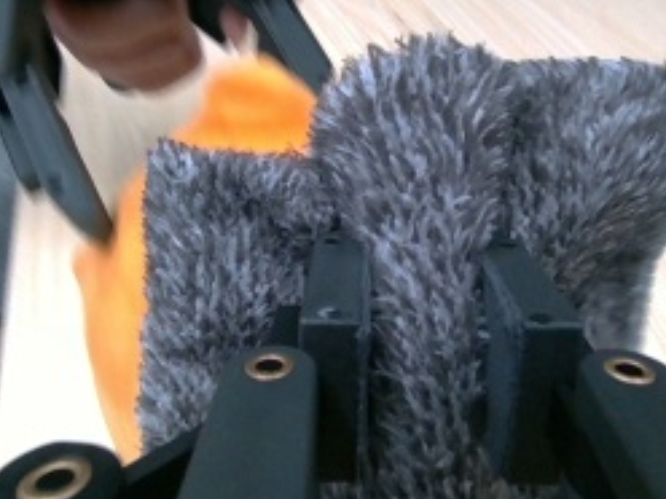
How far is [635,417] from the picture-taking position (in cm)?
6.1

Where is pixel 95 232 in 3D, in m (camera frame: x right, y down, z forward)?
(-0.054, -0.004, 0.134)

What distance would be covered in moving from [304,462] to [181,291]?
1.82 inches

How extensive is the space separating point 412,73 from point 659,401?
5.4 centimetres

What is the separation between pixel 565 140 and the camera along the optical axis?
9.1 cm

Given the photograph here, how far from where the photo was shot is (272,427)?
0.059 meters

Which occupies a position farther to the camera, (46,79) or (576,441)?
(46,79)

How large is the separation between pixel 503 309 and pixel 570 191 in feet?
0.090

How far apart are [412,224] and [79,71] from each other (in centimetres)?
37.3

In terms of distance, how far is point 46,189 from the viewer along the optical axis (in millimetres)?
131

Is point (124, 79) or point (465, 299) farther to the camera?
point (124, 79)

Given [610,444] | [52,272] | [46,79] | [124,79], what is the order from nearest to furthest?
[610,444] < [46,79] < [124,79] < [52,272]

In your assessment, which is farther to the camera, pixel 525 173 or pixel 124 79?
pixel 124 79

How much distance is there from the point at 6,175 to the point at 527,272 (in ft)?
4.969

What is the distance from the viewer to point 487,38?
1.371ft

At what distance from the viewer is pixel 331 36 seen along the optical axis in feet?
1.386

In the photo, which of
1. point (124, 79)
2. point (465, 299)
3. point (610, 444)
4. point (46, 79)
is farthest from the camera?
point (124, 79)

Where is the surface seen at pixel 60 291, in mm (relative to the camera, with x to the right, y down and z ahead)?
(-120, 18, 262)

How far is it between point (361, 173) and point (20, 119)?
0.090m

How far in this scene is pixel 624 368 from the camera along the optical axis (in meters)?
0.071

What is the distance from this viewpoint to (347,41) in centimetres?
41.6

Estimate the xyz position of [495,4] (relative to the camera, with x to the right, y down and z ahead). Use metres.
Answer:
(0.131, -0.198, 0.458)

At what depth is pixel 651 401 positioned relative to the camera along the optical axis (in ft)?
0.208
